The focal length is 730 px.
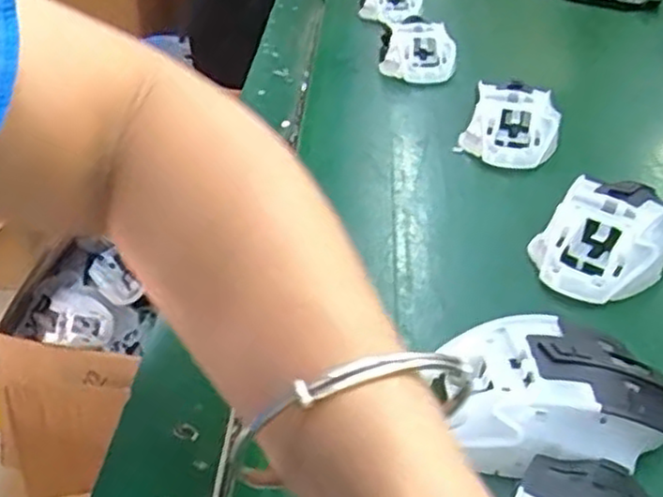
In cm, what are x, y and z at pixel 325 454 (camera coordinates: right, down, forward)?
(-0.1, 5.0, 17.8)

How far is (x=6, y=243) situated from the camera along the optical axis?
5.175ft

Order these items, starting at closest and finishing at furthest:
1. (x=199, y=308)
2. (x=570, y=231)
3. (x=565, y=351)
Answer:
(x=199, y=308), (x=565, y=351), (x=570, y=231)

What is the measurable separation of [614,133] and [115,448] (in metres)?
0.534

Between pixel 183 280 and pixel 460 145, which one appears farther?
pixel 460 145

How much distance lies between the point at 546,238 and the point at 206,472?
23.4 centimetres

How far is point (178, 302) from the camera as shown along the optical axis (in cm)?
24.2

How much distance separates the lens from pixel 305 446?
0.188 meters

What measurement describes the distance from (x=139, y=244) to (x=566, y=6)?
758 mm

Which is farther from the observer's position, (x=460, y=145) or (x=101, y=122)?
(x=460, y=145)

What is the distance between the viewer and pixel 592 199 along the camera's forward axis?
16.76 inches

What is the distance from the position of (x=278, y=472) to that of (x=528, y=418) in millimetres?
133

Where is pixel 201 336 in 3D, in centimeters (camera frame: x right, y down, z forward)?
(-4.2, 2.9, 23.6)

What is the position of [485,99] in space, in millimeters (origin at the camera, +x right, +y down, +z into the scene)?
(113, -109, 542)

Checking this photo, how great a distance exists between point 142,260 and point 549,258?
0.248 m

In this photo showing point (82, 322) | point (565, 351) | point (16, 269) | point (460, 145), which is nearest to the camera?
point (565, 351)

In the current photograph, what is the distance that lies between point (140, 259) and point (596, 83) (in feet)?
2.066

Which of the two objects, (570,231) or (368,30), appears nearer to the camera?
(570,231)

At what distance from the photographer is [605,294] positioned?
396 mm

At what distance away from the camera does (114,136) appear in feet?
0.817

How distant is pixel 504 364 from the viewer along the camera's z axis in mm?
320

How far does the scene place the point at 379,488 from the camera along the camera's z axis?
0.160m

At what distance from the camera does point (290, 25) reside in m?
0.742
